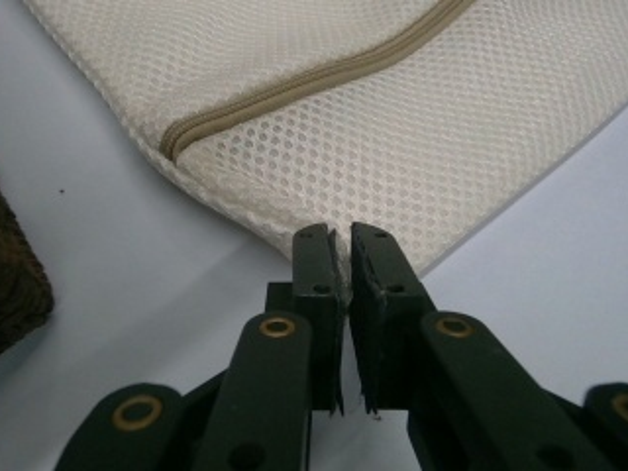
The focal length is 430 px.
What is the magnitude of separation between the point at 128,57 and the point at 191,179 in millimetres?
60

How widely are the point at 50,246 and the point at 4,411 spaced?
0.138 feet

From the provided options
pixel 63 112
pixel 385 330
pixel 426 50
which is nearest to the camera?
pixel 385 330

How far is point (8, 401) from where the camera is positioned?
9.4 centimetres

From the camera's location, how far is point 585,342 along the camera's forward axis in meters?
0.12

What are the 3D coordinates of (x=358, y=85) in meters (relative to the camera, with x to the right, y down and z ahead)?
(0.015, -0.051, 0.144)

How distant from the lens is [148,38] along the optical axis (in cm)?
13.8

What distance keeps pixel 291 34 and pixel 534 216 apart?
105 millimetres

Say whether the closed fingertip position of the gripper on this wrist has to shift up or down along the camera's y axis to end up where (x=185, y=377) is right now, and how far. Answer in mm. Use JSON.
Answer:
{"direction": "down", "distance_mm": 28}

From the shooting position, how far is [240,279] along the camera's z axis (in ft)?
0.38

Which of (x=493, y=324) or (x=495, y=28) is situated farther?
(x=495, y=28)

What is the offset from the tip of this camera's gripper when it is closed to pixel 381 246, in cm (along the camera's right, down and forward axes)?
(0.9, -0.4, -2.4)

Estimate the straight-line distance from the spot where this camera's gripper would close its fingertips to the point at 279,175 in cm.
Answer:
2.7

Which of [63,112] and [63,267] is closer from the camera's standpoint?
[63,267]

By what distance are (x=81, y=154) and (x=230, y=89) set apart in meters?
0.05

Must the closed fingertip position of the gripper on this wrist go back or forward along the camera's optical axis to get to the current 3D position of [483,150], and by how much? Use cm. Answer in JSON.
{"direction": "forward", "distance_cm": 2.6}

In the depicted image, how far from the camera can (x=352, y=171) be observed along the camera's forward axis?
12.1cm

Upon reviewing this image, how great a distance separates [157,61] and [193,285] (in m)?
0.07

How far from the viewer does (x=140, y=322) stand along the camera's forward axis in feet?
0.35

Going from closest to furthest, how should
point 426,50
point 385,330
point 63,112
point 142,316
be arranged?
point 385,330 < point 142,316 < point 63,112 < point 426,50

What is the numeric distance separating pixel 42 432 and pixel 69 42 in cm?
12.4

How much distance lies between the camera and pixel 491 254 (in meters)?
0.13

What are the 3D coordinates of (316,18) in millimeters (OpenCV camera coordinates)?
(1, -84, 164)

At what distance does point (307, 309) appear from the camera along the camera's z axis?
2.88 inches

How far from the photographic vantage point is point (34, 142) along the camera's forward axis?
12.7cm

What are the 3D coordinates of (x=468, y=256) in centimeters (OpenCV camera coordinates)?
(4.4, 0.6, 12.5)

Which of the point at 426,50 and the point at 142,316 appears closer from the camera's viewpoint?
the point at 142,316
